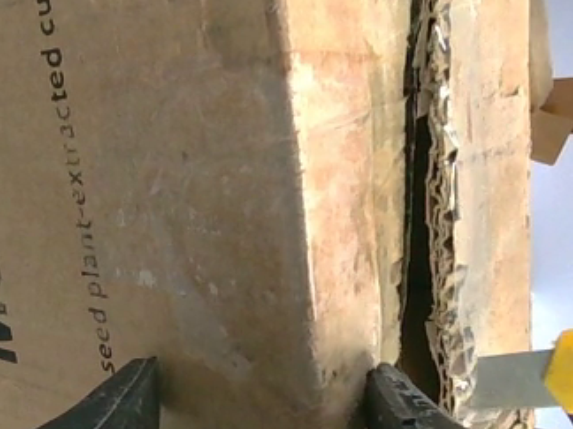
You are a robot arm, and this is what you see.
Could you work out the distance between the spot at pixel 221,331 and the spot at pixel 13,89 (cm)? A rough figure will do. around 7 centimeters
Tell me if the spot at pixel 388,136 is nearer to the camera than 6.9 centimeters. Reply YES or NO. NO
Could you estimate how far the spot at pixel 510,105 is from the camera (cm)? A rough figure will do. around 18 centimeters
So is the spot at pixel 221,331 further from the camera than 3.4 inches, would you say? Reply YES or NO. YES
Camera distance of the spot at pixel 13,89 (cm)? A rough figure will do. around 15 centimeters
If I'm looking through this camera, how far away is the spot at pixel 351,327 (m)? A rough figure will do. around 0.13 meters
